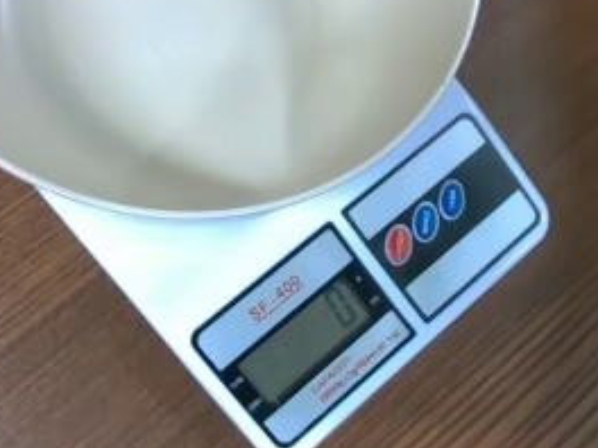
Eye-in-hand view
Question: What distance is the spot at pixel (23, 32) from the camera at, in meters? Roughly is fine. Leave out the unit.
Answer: 0.25

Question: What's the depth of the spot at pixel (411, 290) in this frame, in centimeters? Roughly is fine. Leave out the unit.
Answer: 28

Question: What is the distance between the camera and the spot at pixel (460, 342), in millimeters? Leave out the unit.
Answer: 297

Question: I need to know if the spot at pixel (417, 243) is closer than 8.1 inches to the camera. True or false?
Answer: False.

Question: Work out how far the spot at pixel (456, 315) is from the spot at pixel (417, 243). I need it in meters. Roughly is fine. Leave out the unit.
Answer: 0.03

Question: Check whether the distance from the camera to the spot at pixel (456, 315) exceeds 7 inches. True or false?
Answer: True.

